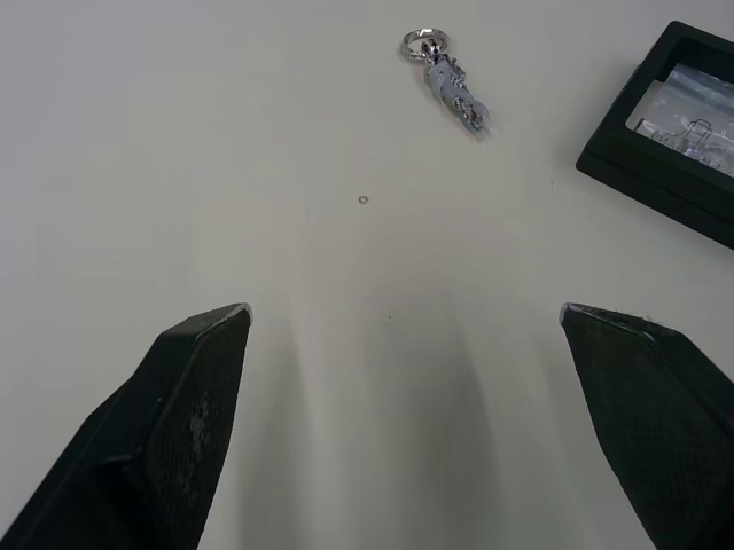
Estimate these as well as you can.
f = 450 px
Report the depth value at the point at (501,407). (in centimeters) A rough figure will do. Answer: 13 cm from the camera.
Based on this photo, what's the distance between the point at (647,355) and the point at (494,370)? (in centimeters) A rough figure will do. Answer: They're about 6 cm apart.
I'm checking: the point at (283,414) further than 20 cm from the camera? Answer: No
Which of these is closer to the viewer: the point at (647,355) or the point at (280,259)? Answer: The point at (647,355).
